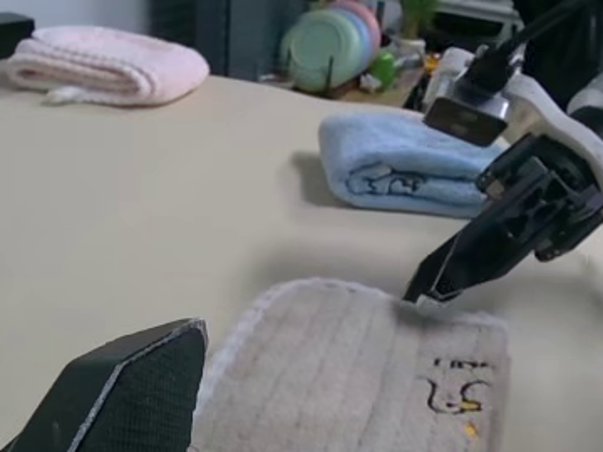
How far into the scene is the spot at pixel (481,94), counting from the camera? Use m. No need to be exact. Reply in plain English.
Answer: Looking through the camera, the spot at pixel (481,94) is about 0.34 meters away.
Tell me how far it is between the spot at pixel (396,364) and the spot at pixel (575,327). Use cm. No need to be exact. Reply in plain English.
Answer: The Euclidean distance from the spot at pixel (396,364) to the spot at pixel (575,327) measures 15 centimeters.
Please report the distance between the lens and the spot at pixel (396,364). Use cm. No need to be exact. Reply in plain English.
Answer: From the viewpoint of this photo, the spot at pixel (396,364) is 27 centimeters away.
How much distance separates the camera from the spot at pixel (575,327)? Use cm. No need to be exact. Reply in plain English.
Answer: The spot at pixel (575,327) is at a depth of 36 centimeters.
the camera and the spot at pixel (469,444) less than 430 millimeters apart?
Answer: yes
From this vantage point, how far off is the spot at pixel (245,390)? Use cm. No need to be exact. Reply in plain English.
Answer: The range from the camera to the spot at pixel (245,390) is 24 centimeters.
